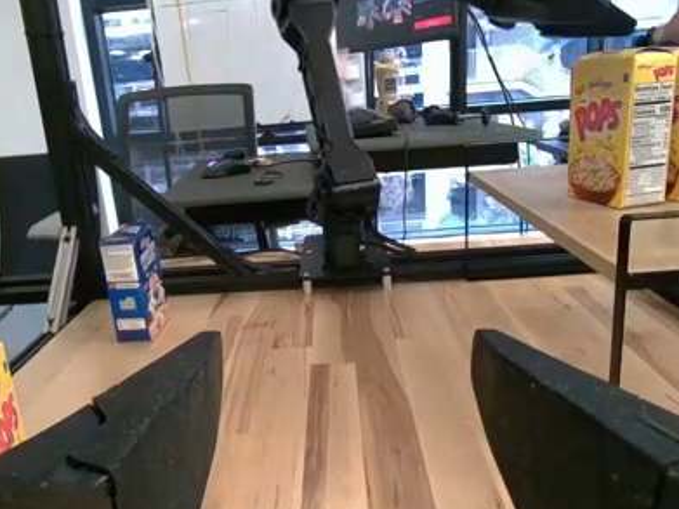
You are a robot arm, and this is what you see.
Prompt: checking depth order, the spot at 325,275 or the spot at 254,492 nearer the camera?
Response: spot at 254,492

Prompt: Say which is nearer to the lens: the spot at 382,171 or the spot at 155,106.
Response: spot at 382,171

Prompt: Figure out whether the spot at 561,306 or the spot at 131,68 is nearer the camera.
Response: spot at 561,306

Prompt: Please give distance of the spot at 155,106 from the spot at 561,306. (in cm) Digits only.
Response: 164.1

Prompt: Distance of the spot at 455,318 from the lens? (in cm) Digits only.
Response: 65.6

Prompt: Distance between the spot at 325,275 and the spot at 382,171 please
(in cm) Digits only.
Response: 44.1

